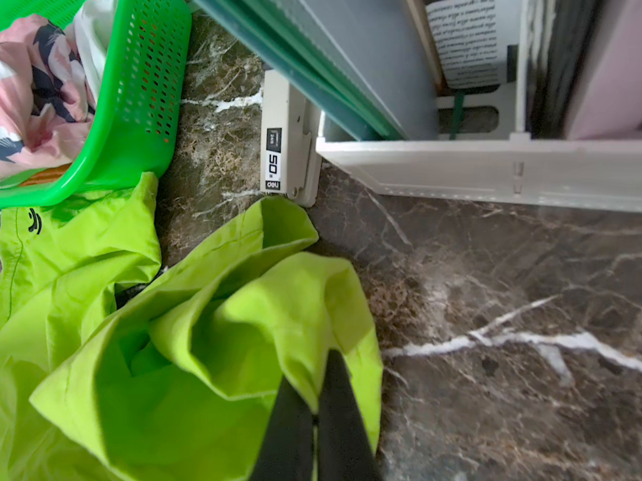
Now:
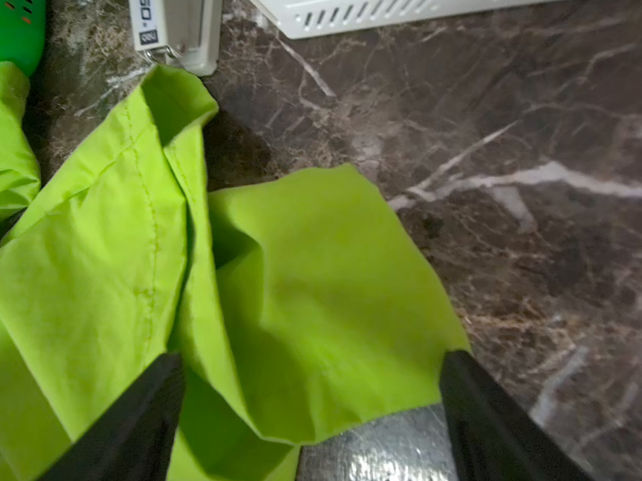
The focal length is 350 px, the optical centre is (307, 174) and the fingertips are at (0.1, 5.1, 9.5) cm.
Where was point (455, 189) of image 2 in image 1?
[508, 339]
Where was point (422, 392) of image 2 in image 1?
out of view
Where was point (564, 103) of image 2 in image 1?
[595, 288]
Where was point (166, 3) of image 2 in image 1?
[289, 164]
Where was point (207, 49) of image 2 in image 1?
[310, 189]
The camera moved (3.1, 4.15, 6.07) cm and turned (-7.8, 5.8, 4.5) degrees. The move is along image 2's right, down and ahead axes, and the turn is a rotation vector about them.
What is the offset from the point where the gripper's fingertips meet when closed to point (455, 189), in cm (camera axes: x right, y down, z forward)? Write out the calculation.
Same point in image 1: (508, 339)
Lens distortion: small, but non-square pixels can throw off triangulation
Estimated depth ≈ 14.3 cm
Right of the camera = (x - centre x) × depth / focal length = (455 - 307) × 14.3 / 350 = 6.0 cm
Down from the camera = (y - centre y) × depth / focal length = (189 - 174) × 14.3 / 350 = 0.6 cm
Offset = (right, down, depth) - fingertips = (6.0, 0.6, 14.3) - (0.1, 5.1, 9.5) = (5.9, -4.5, 4.8) cm
Between the fingers? no
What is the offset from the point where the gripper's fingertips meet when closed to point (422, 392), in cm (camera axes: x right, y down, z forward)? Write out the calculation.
Same point in image 1: out of view, so can't triangulate
Estimated depth ≈ 10.2 cm
Right of the camera ≈ 3.3 cm
Down from the camera ≈ 5.9 cm
Offset = (right, down, depth) - fingertips = (3.3, 5.9, 10.2) - (0.1, 5.1, 9.5) = (3.2, 0.8, 0.7) cm
Between the fingers? maybe
